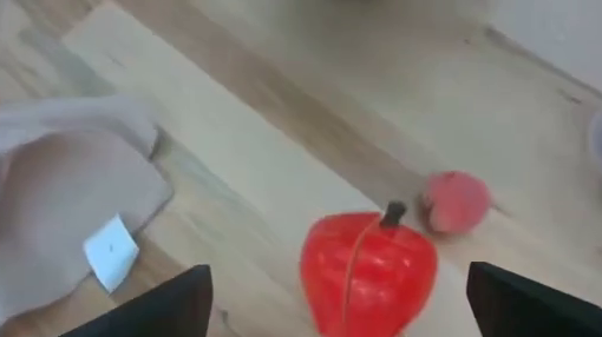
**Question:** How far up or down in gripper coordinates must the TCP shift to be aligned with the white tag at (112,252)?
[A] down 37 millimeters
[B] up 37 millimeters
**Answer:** [A]

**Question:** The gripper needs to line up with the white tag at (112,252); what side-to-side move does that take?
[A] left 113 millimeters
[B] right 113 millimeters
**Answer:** [A]

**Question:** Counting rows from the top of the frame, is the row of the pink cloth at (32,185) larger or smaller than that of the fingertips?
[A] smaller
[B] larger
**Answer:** [A]

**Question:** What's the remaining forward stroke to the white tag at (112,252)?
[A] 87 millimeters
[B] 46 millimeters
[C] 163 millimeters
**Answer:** [A]

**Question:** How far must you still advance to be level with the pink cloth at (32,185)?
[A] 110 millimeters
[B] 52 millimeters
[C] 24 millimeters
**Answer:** [A]

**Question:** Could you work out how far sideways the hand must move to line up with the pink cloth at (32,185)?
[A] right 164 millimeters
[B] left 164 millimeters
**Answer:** [B]

